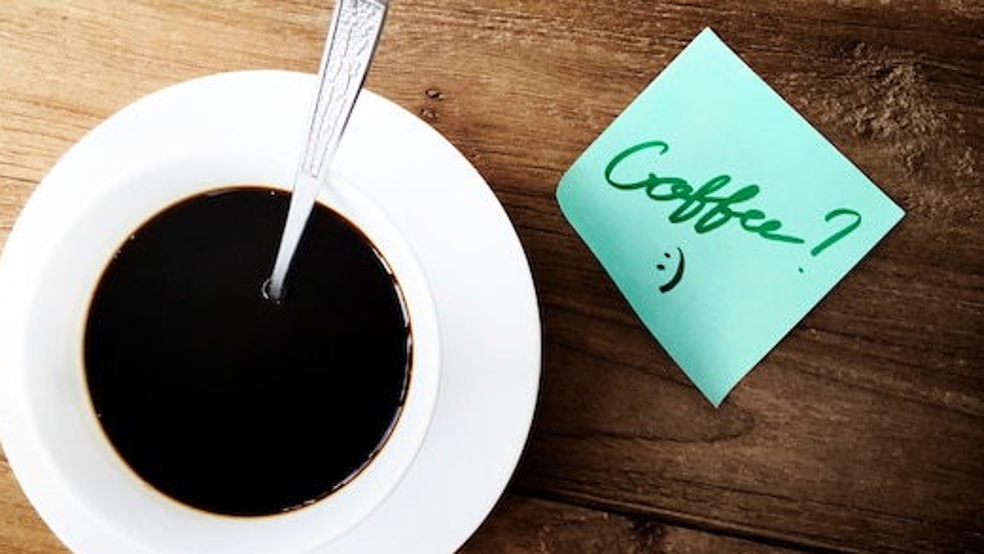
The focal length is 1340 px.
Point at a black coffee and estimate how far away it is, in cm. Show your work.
Pixel: (245, 354)
Edges: (101, 282), (392, 422)
Span in the image = √((392 - 101)² + (422 - 282)²) = 323 px
Actual span ≈ 8.9 cm
Distance = focal length · actual span / span in the image = 1340 · 8.9 / 323 = 36.9 cm
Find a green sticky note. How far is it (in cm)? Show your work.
Pixel: (720, 212)
Edges: (663, 72), (776, 341)
Span in the image = √((776 - 663)² + (341 - 72)²) = 292 px
Actual span ≈ 8.5 cm
Distance = focal length · actual span / span in the image = 1340 · 8.5 / 292 = 39.0 cm
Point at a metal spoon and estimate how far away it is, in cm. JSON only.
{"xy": [328, 112], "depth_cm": 31.5}
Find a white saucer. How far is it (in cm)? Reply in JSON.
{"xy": [468, 352], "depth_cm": 36.2}
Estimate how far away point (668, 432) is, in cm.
39.3
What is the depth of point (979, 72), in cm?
39.2
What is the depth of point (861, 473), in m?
0.393
